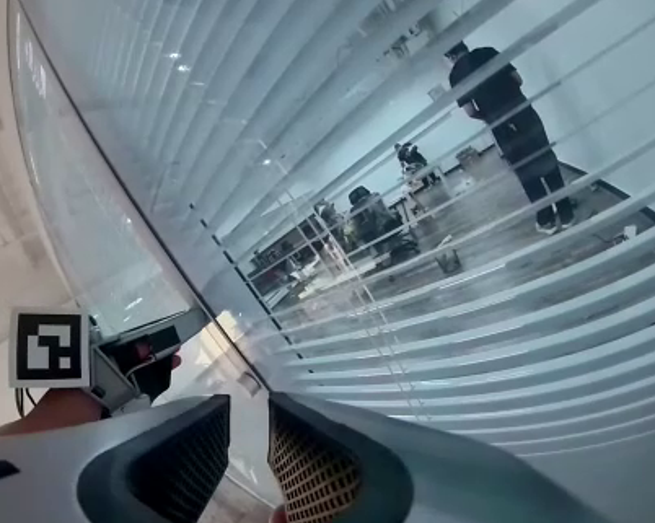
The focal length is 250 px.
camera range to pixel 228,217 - 20.7 centimetres
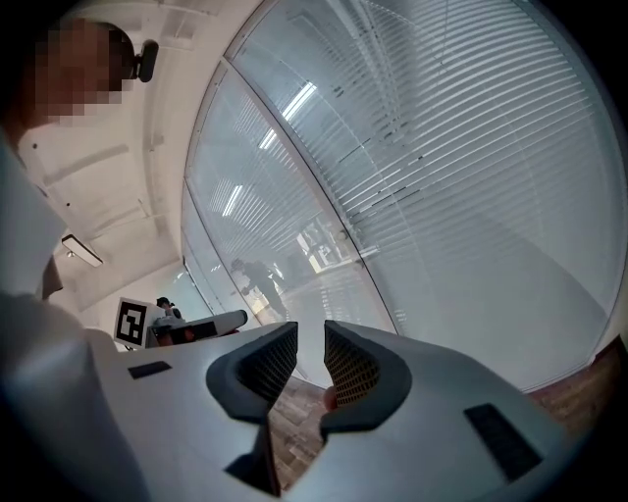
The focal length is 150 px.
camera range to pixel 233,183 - 68.7 centimetres
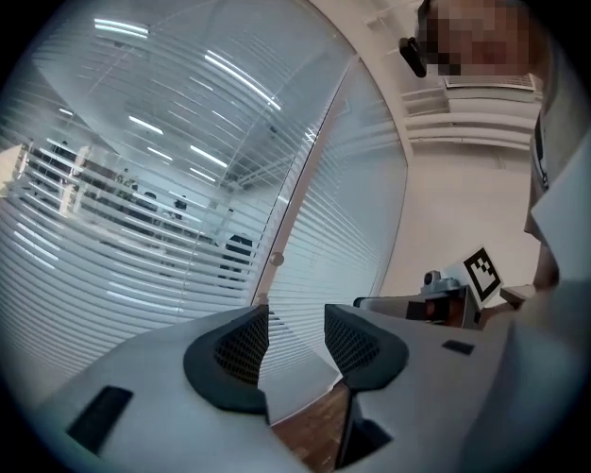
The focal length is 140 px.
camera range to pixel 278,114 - 27.7 centimetres
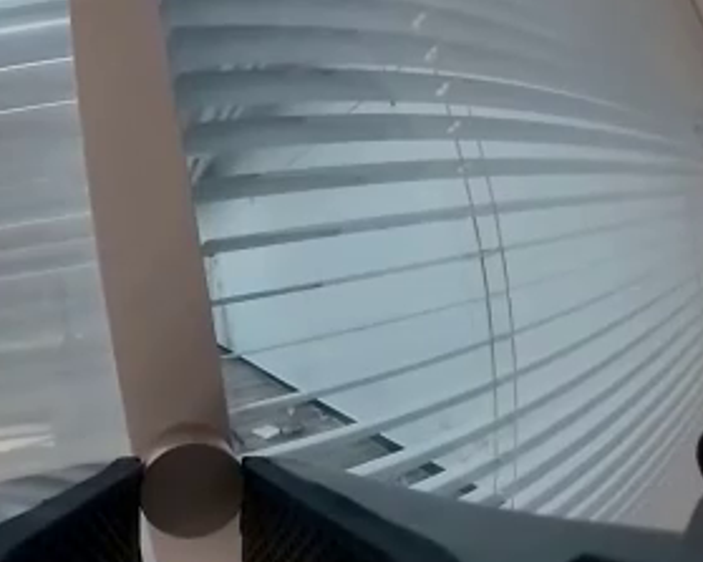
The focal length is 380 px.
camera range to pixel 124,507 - 7.4 centimetres
